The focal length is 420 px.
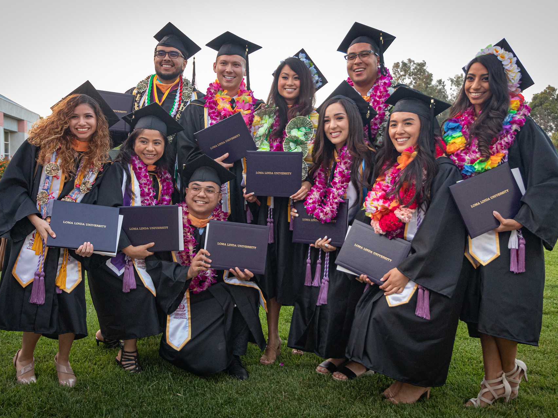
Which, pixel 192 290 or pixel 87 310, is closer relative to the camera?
pixel 192 290

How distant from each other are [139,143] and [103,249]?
3.51ft

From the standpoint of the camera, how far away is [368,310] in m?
3.20

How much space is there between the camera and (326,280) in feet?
11.9

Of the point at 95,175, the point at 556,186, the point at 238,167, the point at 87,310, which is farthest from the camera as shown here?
the point at 87,310

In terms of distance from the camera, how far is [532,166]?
3.00 m

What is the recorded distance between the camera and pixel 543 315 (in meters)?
5.72

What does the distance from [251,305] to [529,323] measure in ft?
7.12

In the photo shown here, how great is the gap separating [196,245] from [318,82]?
2015mm

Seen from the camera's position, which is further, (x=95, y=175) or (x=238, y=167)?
(x=238, y=167)

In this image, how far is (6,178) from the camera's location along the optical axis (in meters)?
3.26

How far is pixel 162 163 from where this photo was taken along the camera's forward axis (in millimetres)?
3953

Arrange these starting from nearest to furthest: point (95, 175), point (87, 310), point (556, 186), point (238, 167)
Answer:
point (556, 186) → point (95, 175) → point (238, 167) → point (87, 310)

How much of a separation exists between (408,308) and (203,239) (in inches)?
71.6

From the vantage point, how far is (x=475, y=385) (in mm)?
3543

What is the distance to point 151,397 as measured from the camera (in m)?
3.17

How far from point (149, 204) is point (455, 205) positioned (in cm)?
249

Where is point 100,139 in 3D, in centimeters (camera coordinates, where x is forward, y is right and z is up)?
(357, -151, 58)

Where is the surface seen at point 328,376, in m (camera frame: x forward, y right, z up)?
(3.63, 0.42, -1.43)

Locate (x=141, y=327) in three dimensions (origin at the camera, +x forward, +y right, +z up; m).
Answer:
(3.55, -1.16, -1.00)

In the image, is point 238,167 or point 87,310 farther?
point 87,310

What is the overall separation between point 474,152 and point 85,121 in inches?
120

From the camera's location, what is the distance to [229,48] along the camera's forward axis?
435 cm
